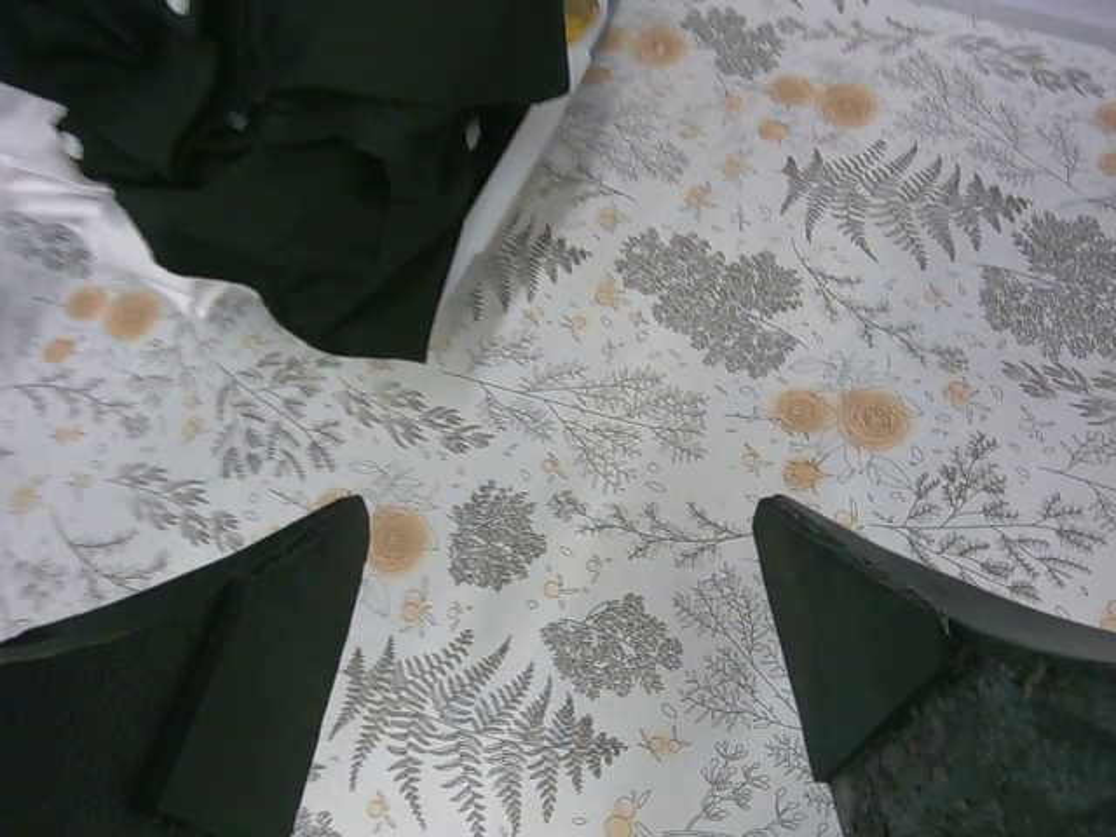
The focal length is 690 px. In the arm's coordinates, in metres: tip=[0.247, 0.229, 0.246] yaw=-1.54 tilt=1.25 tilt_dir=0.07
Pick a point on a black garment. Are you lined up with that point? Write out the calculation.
Black garment: at (276, 140)
Where the gripper would land if lowered straight down: (613, 622)
Offset right in the picture ≈ -0.133 m
Offset up in the picture ≈ 0.186 m
Picture right, in the arm's axes = (cos(yaw), sin(yaw)) = (cos(-1.54), sin(-1.54)) = (0.031, -1.000)
Picture up, in the arm's axes = (-sin(yaw), cos(yaw)) = (1.000, 0.031)
Move = offset right × picture right + offset up × picture up = -0.133 × (0.031, -1.000) + 0.186 × (1.000, 0.031) = (0.182, 0.139) m
Target = tip + move = (0.247, 0.229) + (0.182, 0.139) = (0.429, 0.368) m
Length of the move = √(0.182² + 0.139²) = 0.229 m
Lined up (within 0.02 m)? 0.229 ≥ 0.02, so no
